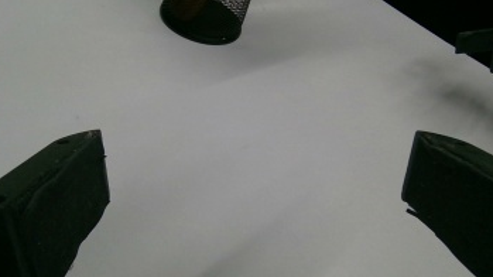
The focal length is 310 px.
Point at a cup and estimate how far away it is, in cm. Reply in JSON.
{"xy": [209, 4], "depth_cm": 26.4}
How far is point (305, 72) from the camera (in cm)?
30.9
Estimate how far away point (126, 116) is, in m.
0.205
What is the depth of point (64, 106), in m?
0.195
